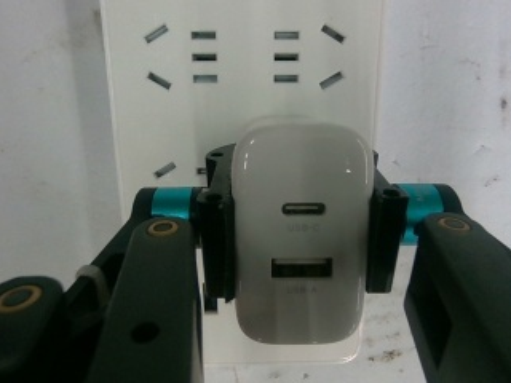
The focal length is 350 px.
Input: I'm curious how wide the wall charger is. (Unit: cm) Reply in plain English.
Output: Looks like 3.0cm.
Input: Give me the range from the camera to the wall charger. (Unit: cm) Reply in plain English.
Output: 7.6cm, roughly.
